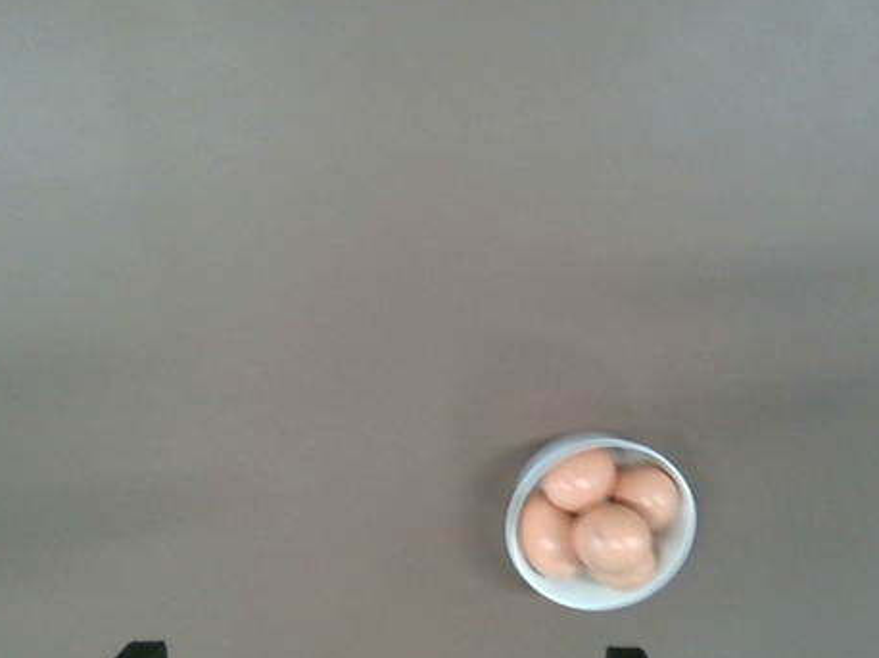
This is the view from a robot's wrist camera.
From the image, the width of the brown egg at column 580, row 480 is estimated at 33 mm.
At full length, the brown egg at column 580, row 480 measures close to 47 mm.
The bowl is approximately 122 mm in width.
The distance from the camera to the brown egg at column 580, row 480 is 459 mm.
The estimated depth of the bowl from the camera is 483 mm.
